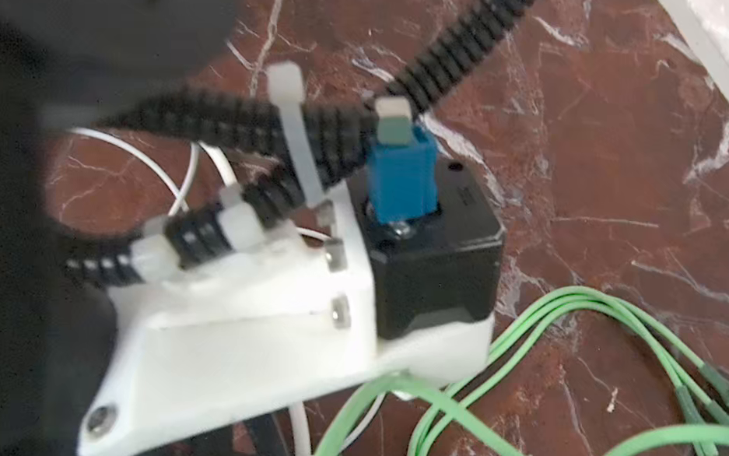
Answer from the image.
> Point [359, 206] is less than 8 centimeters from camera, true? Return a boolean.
false
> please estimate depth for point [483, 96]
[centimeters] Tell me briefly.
From the viewpoint of this photo, point [483, 96] is 31.7 centimeters away.
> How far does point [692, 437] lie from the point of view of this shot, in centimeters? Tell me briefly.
The depth of point [692, 437] is 21.7 centimeters.
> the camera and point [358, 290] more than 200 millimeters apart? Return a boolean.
false
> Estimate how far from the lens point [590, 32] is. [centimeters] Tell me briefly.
Point [590, 32] sits 33.8 centimeters from the camera.
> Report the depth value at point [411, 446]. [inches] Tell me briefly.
Point [411, 446] sits 8.9 inches from the camera.
